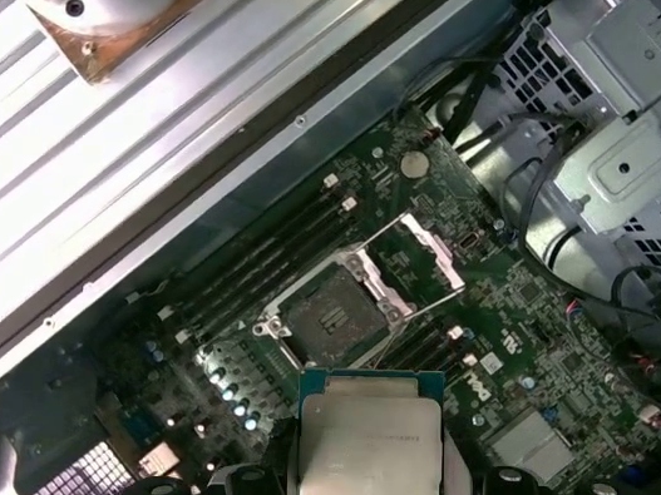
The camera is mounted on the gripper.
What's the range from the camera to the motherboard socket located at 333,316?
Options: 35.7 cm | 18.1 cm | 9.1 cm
35.7 cm
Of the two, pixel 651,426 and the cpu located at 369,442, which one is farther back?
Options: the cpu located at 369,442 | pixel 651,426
pixel 651,426
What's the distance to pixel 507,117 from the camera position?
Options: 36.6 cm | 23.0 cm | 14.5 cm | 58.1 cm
36.6 cm
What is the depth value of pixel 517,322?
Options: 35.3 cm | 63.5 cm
35.3 cm
